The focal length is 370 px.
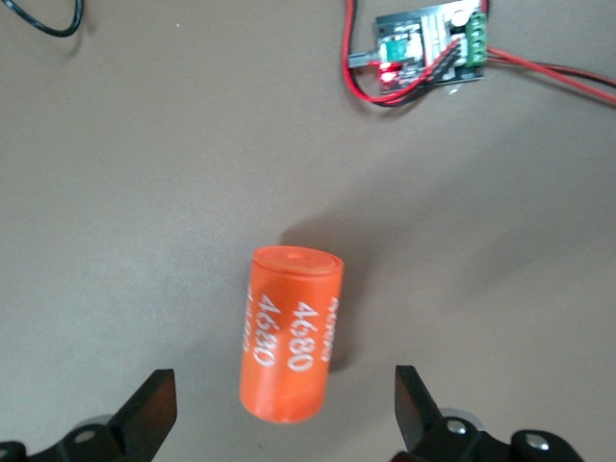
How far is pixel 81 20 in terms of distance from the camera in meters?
0.200

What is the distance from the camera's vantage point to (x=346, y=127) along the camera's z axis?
0.643 ft

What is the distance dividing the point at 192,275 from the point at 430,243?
13.8cm

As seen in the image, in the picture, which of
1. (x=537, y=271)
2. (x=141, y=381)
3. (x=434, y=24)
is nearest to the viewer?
(x=434, y=24)

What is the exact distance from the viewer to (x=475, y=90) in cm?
18.6

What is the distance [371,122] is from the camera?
0.194 m

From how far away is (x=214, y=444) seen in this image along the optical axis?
0.241 m

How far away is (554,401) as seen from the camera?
0.211 meters

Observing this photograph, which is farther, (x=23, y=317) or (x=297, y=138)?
(x=23, y=317)

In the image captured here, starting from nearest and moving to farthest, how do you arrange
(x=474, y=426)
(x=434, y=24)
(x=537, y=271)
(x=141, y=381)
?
(x=474, y=426)
(x=434, y=24)
(x=537, y=271)
(x=141, y=381)

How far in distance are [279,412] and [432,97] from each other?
17.7 centimetres

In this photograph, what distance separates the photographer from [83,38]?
202 millimetres

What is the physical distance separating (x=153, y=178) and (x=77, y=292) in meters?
0.090

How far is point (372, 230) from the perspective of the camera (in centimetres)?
20.5

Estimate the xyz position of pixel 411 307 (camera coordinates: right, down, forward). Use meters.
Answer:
(0.057, 0.041, 0.211)

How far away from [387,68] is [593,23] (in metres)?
0.098

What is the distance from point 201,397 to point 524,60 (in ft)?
0.860

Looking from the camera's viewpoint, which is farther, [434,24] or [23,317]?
[23,317]

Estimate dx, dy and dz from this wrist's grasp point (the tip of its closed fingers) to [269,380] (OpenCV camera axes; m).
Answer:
(-0.010, 0.009, 0.019)

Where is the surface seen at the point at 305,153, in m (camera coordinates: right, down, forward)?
(-0.003, -0.044, 0.201)

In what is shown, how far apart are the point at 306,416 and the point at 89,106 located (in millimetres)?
206

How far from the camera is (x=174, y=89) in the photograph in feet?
0.662

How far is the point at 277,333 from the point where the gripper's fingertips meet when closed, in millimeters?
21

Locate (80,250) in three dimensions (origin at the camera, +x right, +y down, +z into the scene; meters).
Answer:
(-0.140, 0.009, 0.225)

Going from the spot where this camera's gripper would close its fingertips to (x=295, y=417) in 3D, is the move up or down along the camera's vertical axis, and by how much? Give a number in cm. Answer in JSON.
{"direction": "down", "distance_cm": 3.0}

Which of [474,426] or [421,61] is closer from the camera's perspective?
[474,426]

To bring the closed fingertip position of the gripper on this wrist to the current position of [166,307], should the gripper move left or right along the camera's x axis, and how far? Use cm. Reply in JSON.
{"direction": "left", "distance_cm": 7.7}
